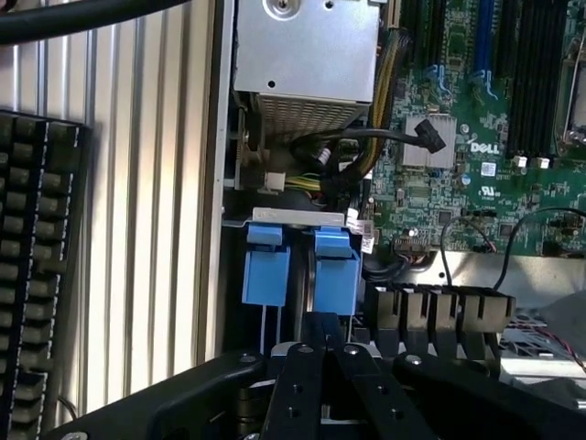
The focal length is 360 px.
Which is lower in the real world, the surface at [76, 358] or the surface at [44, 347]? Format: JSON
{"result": "surface at [76, 358]"}
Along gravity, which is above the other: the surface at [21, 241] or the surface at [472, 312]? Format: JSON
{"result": "surface at [472, 312]"}
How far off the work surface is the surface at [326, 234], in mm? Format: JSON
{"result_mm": 160}
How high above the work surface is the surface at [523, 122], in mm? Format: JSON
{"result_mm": 16}
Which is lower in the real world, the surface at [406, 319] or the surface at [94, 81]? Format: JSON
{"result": "surface at [94, 81]"}
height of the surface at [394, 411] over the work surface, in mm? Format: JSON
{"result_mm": 257}
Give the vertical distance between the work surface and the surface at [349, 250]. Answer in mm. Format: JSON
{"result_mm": 163}
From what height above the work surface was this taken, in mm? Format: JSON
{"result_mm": 330}
